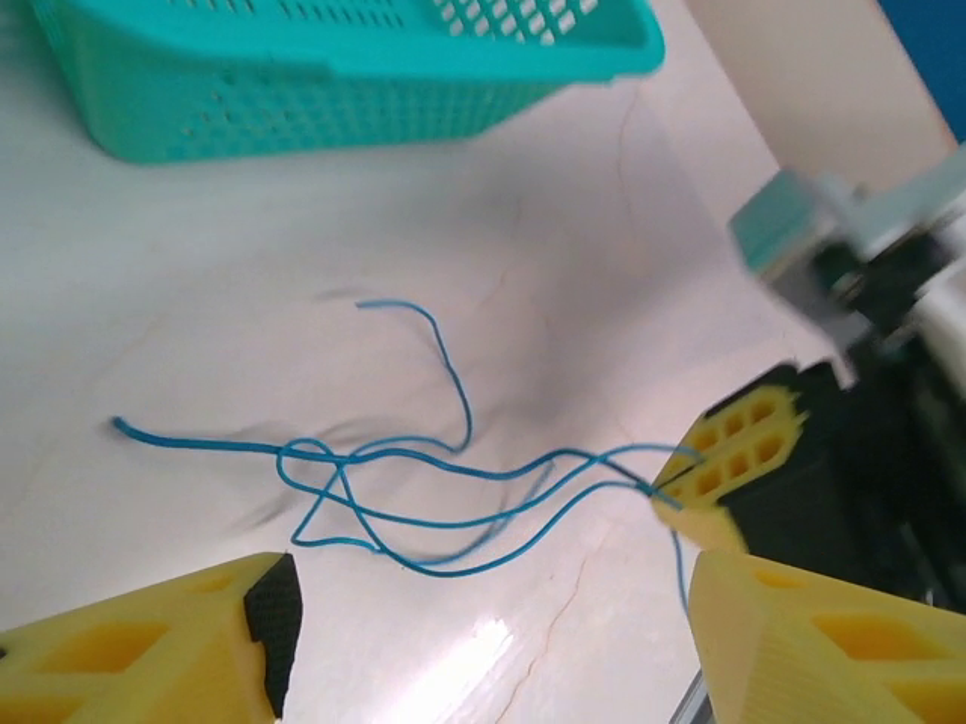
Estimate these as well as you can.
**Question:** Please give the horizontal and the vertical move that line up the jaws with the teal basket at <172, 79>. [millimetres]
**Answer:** left 87, up 72

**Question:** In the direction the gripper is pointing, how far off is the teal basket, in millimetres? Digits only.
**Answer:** 108

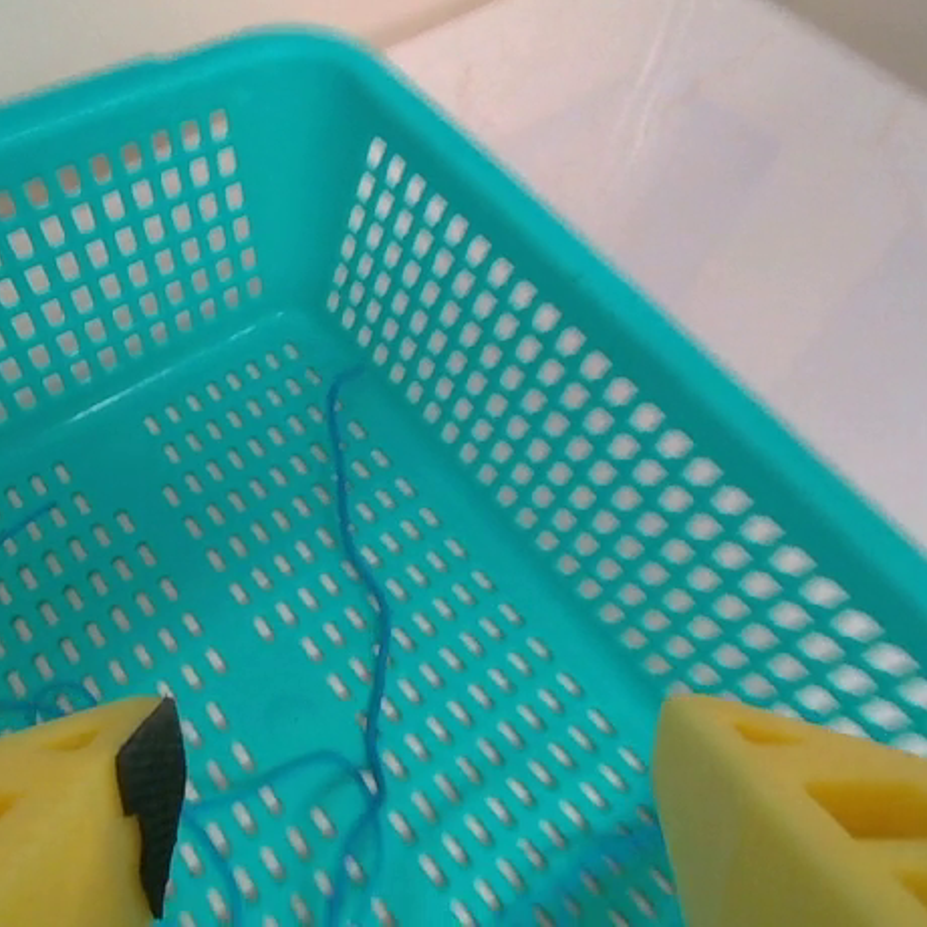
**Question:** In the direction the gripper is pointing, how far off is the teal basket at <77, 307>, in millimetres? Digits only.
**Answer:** 196

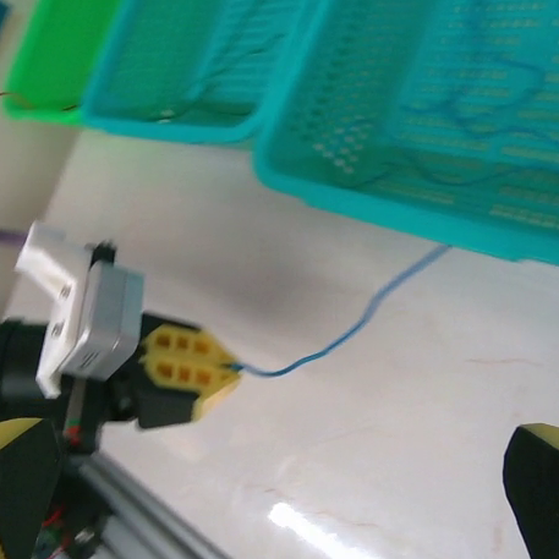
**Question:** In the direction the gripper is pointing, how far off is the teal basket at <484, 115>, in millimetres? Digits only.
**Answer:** 318

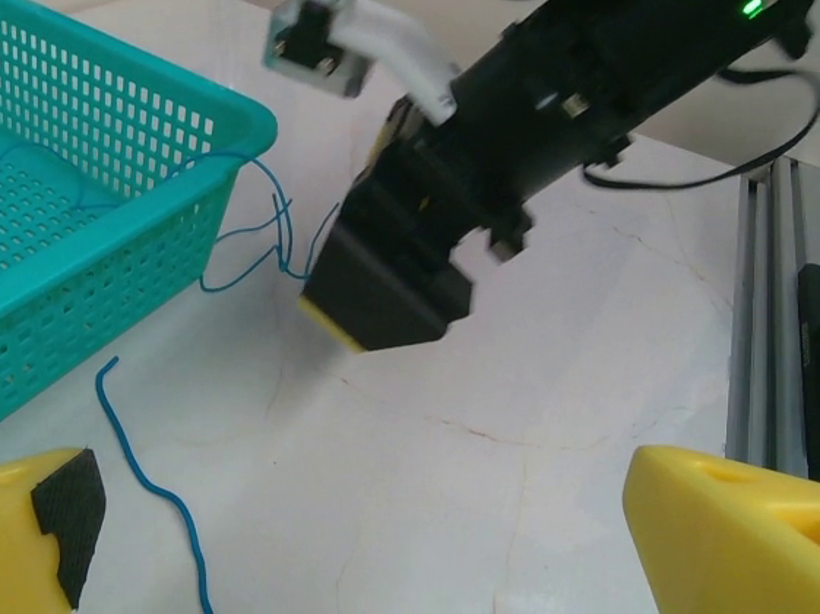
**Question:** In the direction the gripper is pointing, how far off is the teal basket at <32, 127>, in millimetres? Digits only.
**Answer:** 340

